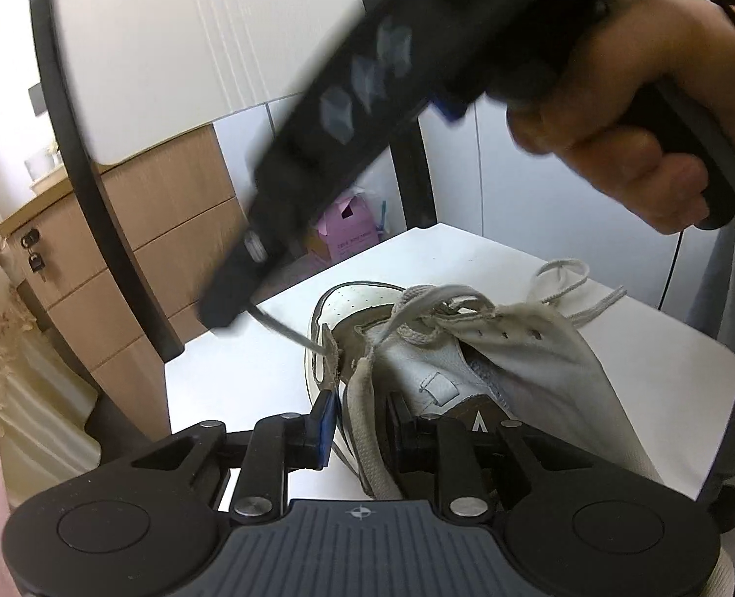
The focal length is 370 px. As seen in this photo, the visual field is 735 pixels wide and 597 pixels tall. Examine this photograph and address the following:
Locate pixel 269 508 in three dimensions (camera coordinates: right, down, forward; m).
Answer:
(-0.018, 0.039, 0.058)

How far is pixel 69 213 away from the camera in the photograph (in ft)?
1.375

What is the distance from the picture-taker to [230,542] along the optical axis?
1.90 inches

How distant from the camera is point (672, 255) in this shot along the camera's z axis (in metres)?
0.383

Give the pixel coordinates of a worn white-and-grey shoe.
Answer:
(463, 357)

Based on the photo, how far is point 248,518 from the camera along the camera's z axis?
5.5cm

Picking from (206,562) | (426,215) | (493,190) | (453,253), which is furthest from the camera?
(493,190)

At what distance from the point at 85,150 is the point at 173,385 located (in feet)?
0.721

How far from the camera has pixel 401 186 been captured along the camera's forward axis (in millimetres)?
423

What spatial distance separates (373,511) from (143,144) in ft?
1.050

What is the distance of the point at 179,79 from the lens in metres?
0.245

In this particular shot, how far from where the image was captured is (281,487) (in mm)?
65

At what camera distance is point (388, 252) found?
39.2 cm

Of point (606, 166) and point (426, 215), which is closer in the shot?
point (606, 166)

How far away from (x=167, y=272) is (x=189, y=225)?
0.092 metres

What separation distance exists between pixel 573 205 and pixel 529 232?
0.106 metres

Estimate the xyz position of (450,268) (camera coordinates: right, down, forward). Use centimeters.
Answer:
(7.9, -2.9, 34.5)

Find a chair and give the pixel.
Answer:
(248, 377)

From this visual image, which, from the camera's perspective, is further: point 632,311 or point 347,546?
point 632,311
